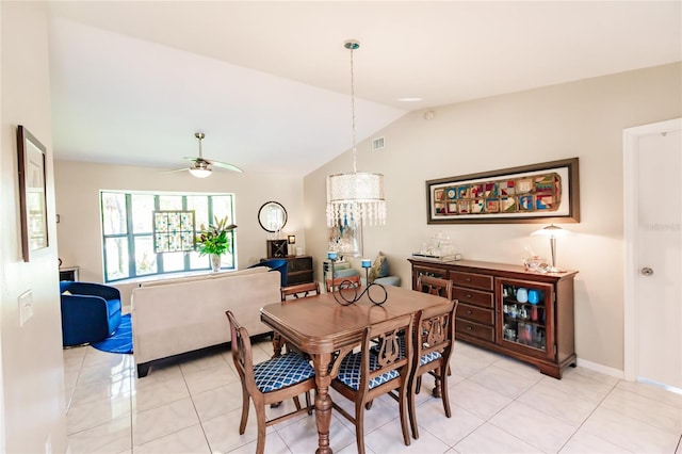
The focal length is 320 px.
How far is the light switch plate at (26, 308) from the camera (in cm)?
138.1
